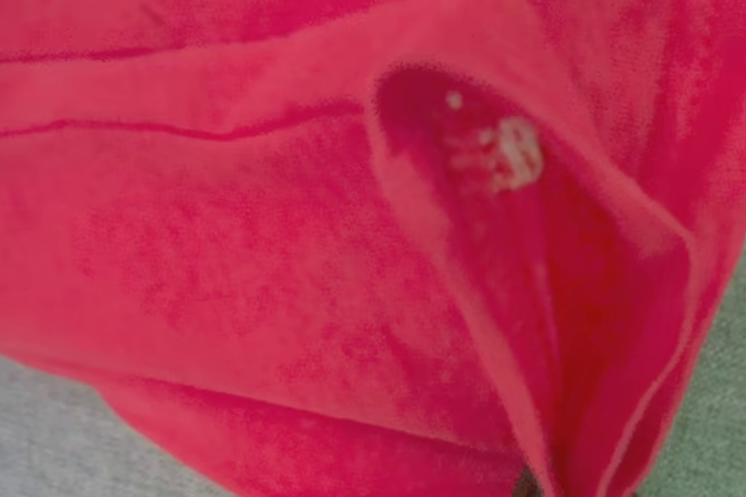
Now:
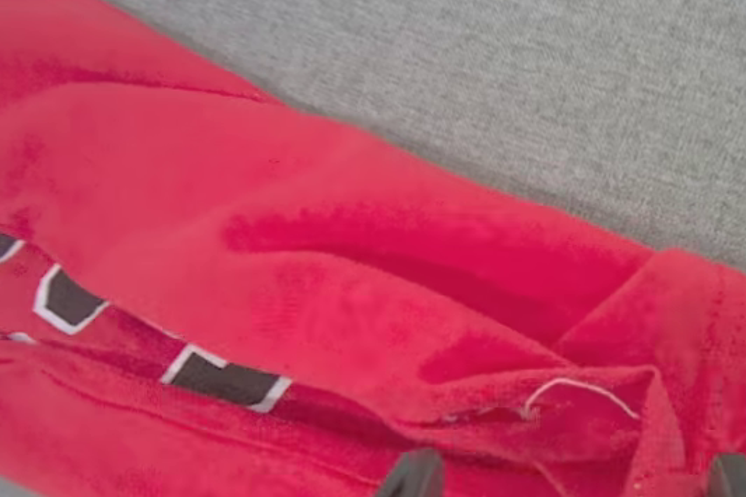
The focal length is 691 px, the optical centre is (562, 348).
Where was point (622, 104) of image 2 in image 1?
out of view
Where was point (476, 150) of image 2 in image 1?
out of view
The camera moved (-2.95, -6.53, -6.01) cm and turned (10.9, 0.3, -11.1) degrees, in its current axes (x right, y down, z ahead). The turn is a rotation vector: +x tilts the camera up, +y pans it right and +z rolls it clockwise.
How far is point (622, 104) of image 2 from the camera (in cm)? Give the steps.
In image 1: out of view, so can't triangulate
Estimated depth ≈ 16.6 cm
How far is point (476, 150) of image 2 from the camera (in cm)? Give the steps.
In image 1: out of view, so can't triangulate
Estimated depth ≈ 17.2 cm
